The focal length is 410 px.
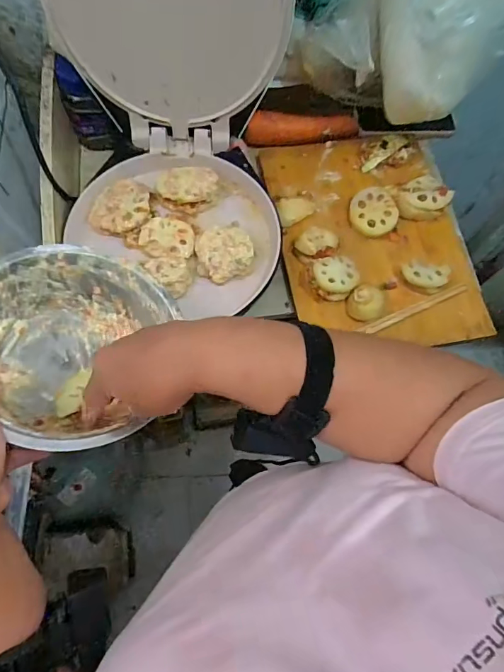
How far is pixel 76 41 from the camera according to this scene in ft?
1.606

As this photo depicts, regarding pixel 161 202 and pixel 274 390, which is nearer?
pixel 274 390

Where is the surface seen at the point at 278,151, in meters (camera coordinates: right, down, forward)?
(0.042, -0.290, 0.649)

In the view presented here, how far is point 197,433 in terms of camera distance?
97.1 centimetres

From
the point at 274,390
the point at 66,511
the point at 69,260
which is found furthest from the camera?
the point at 66,511

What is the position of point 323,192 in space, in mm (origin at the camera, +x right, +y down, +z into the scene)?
(106, -212, 613)

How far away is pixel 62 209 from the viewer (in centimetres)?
53.9

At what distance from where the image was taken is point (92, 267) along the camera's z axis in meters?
0.446

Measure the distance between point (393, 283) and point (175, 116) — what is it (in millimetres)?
373

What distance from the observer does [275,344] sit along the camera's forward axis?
0.306m

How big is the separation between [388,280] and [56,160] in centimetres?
47.7

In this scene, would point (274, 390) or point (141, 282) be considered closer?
point (274, 390)

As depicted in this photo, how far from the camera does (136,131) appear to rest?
57.5 centimetres

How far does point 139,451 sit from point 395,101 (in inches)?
32.54

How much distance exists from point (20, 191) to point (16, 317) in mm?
306

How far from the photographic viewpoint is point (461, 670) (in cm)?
16.7

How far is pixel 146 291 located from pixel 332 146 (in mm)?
396

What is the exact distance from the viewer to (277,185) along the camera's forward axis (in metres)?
0.599

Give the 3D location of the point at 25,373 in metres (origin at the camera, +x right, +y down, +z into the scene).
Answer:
(-0.229, 0.038, 0.418)

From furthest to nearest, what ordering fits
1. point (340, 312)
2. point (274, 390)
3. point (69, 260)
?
point (340, 312), point (69, 260), point (274, 390)

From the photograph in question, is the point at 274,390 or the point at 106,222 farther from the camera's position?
the point at 106,222

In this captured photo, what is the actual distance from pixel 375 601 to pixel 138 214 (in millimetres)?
499

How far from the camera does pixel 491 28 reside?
40.7cm
